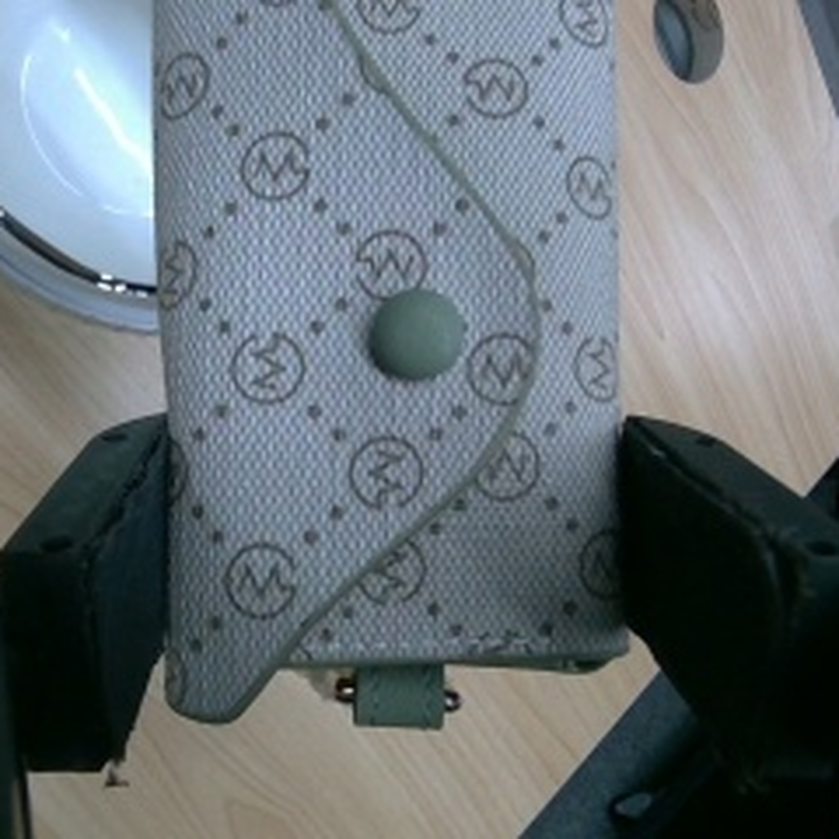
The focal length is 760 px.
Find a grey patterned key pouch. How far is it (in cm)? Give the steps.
Location: (386, 131)
Opposite edges: (167, 364), (614, 354)
Span in the image = √((614 - 167)² + (364 - 354)²) = 447 px
Actual span ≈ 4.8 cm
Distance = focal length · actual span / span in the image = 760 · 4.8 / 447 = 8.2 cm
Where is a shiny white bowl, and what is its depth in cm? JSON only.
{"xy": [15, 78], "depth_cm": 22.6}
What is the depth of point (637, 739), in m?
1.086
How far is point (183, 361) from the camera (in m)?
0.081
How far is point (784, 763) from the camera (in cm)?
6.7
